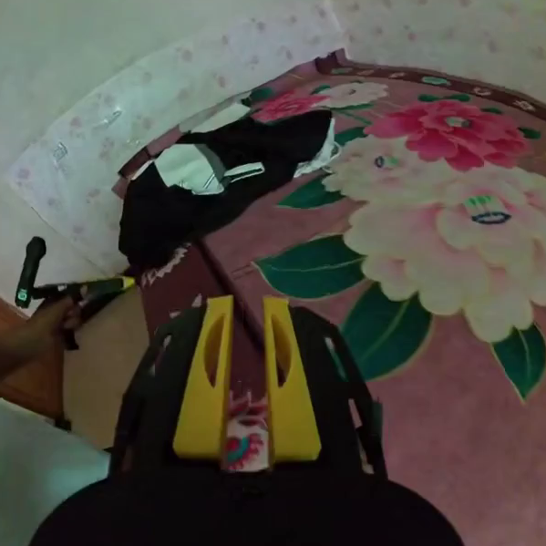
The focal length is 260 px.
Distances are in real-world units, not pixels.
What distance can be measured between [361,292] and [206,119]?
64.60 inches

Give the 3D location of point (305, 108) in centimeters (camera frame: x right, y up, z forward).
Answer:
(18.2, 83.8, 117.0)

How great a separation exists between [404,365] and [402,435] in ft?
0.289

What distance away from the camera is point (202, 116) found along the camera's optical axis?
1537mm

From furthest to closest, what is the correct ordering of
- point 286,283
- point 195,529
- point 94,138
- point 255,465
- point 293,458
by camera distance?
point 94,138
point 286,283
point 255,465
point 293,458
point 195,529

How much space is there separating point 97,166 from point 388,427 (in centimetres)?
203.0

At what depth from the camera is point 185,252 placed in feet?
2.006

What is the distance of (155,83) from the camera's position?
129.4 centimetres

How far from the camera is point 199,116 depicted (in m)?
1.537

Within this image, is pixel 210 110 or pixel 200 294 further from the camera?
pixel 210 110

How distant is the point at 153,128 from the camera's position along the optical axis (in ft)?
4.822

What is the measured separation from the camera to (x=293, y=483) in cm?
4.4

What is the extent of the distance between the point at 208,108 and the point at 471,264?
182.2cm

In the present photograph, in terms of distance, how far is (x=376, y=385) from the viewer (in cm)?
29.1

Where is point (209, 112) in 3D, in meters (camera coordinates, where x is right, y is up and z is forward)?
(-0.404, 1.105, 1.546)

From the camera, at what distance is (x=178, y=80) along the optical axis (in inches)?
53.12

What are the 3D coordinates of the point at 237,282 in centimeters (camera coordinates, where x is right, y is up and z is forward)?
(-6.7, -1.7, 48.1)

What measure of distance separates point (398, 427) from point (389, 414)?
0.020 meters

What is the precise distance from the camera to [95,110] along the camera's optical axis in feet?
3.987

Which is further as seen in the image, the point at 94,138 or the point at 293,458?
the point at 94,138

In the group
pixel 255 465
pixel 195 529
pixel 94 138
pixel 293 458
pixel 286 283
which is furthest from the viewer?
pixel 94 138

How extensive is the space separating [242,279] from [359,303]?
21.9 centimetres

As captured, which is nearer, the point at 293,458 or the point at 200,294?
the point at 293,458
